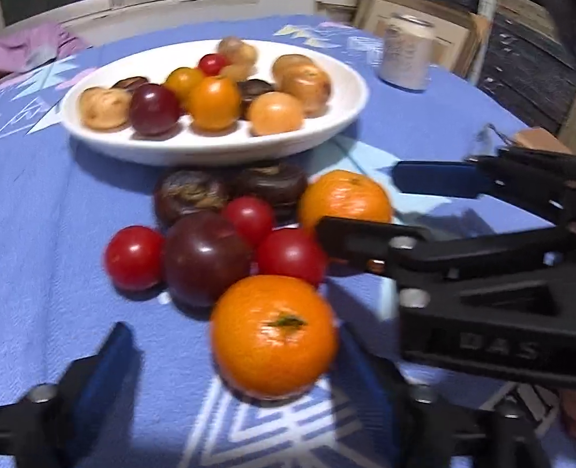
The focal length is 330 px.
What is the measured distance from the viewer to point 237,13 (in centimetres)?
118.2

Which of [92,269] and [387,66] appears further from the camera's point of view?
[387,66]

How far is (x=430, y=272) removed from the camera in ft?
0.300

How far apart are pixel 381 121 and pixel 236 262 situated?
0.736ft

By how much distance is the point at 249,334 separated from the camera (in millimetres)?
99

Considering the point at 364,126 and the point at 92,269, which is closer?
the point at 92,269

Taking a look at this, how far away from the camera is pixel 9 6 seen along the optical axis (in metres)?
0.734

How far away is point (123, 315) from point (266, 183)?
94mm

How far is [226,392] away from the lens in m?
0.116

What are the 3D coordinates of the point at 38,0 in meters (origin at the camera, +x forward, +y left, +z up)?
(0.798, 0.957, 1.000)

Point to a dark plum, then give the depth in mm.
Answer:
[208,258], 122 mm

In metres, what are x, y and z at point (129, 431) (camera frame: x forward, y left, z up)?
(0.098, 0.057, -0.076)

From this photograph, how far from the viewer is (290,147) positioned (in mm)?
187

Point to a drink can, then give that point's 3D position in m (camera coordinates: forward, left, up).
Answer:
[406, 51], at (0.323, -0.145, 0.209)

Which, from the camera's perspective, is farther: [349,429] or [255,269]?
[255,269]

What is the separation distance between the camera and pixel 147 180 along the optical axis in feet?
0.646

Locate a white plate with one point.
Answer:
(350, 106)

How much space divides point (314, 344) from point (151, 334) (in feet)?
0.239

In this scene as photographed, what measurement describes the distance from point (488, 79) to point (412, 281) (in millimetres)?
1325

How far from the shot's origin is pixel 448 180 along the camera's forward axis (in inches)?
6.19
